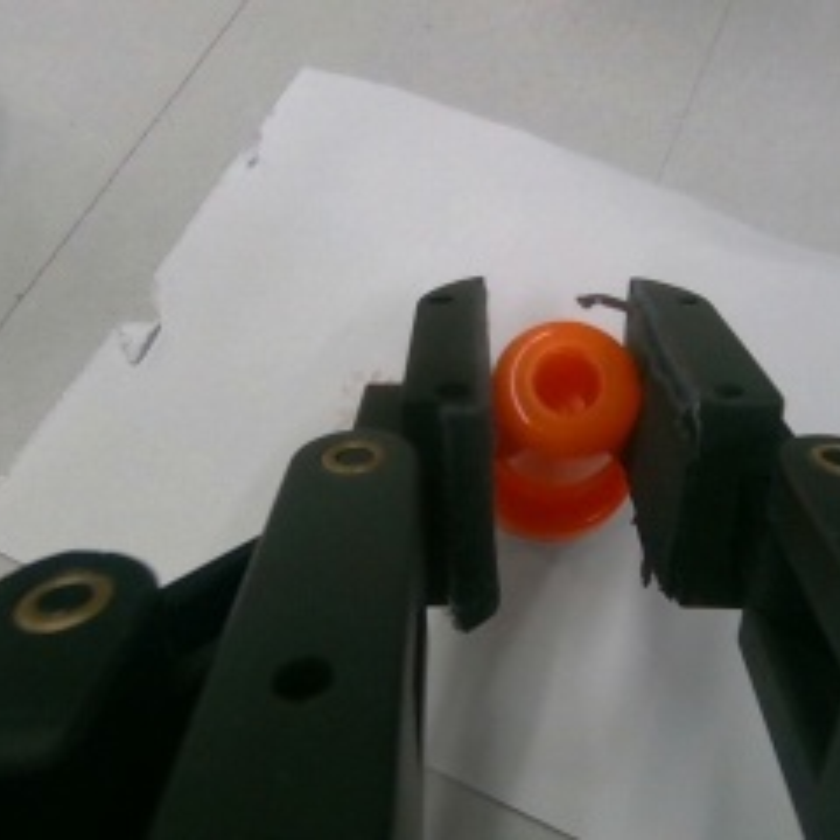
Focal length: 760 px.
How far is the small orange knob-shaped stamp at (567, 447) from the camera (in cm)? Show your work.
True size ~ 3.1 cm
Opposite edges: (567, 323), (567, 537)
Size in pixels = 537 - 323 = 214 px
Depth = focal length * true size / size in pixels = 760 * 3.1 / 214 = 11.0 cm
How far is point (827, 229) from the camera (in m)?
0.140
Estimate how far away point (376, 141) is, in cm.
14.2
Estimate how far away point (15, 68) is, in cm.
14.5
